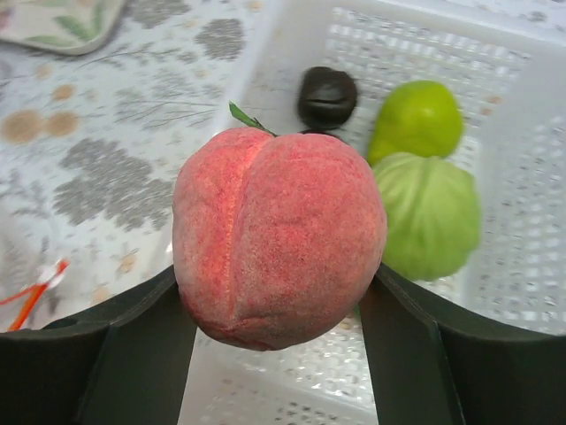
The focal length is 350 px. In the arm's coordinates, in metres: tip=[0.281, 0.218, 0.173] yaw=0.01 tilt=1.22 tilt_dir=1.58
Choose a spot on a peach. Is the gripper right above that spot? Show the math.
Peach: at (279, 226)
Where the gripper would land: (280, 261)
Error right in the picture ≈ 0.001 m
Error up in the picture ≈ -0.002 m
Picture right, in the arm's axes = (cos(yaw), sin(yaw)) = (cos(0.01), sin(0.01)) = (1.000, 0.010)
Picture up, in the arm's axes = (-sin(yaw), cos(yaw)) = (-0.010, 1.000)
Move = error right × picture right + error up × picture up = 0.001 × (1.000, 0.010) + (-0.002) × (-0.010, 1.000) = (0.001, -0.002) m
Target = tip + move = (0.281, 0.218) + (0.001, -0.002) = (0.282, 0.216) m
Length of the move = √(0.001² + (-0.002)²) = 0.002 m
Lined up (within 0.02 m)? 0.002 < 0.02, so yes
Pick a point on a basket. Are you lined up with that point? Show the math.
Basket: at (501, 65)
Where the gripper would land: (280, 261)
Error right in the picture ≈ 0.182 m
Error up in the picture ≈ 0.182 m
Picture right, in the arm's axes = (cos(yaw), sin(yaw)) = (cos(0.01), sin(0.01)) = (1.000, 0.010)
Picture up, in the arm's axes = (-sin(yaw), cos(yaw)) = (-0.010, 1.000)
Move = error right × picture right + error up × picture up = 0.182 × (1.000, 0.010) + 0.182 × (-0.010, 1.000) = (0.180, 0.184) m
Target = tip + move = (0.281, 0.218) + (0.180, 0.184) = (0.461, 0.402) m
Length of the move = √(0.180² + 0.184²) = 0.257 m
Lined up (within 0.02 m)? 0.257 ≥ 0.02, so no
